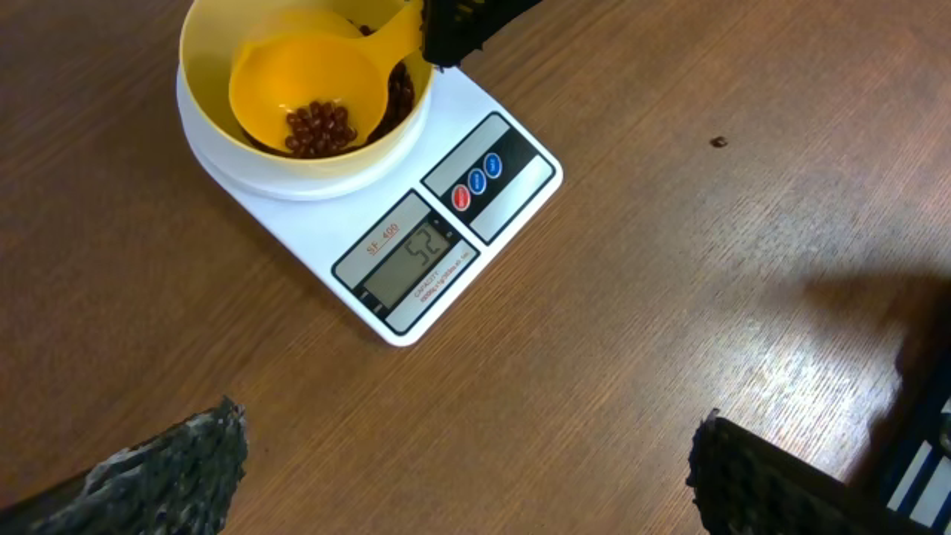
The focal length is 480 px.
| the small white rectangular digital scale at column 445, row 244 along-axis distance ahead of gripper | 190 millimetres |
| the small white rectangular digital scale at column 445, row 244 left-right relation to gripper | left |
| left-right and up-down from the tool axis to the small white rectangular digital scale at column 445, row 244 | 18 millimetres to the left, 40 millimetres down |
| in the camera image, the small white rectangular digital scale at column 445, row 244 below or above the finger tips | above |
